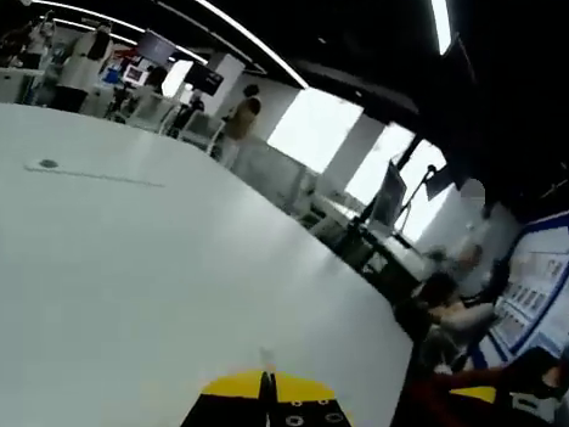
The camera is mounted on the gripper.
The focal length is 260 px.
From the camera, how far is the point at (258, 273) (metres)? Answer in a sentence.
The point at (258, 273) appears at a camera distance of 0.392m.

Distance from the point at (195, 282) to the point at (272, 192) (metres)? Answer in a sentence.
The point at (272, 192) and the point at (195, 282) are 1.242m apart.

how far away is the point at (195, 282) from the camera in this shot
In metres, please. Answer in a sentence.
Judging by eye, the point at (195, 282) is 0.283m from the camera.

